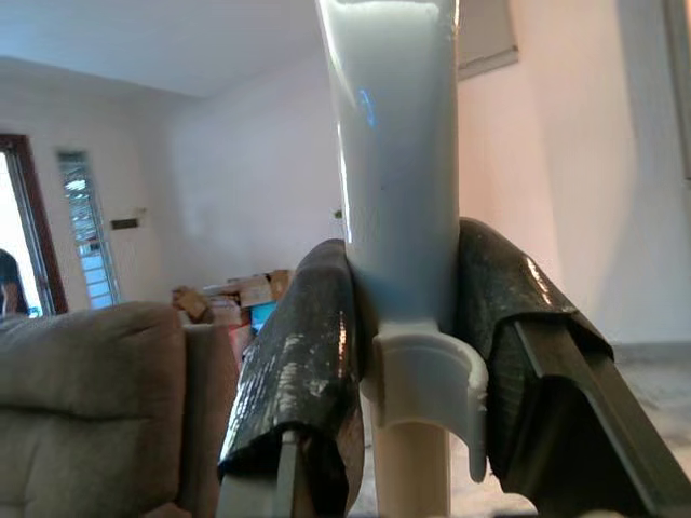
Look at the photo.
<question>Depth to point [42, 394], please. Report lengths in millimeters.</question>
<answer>The depth is 975 mm.</answer>
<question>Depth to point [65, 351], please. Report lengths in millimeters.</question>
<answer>The depth is 942 mm.</answer>
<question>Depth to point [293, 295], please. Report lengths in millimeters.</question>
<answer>The depth is 68 mm.</answer>
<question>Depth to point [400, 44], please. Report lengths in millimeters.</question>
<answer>The depth is 66 mm.</answer>
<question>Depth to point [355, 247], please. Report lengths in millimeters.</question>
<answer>The depth is 76 mm.</answer>
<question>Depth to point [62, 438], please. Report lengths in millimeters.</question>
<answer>The depth is 937 mm.</answer>
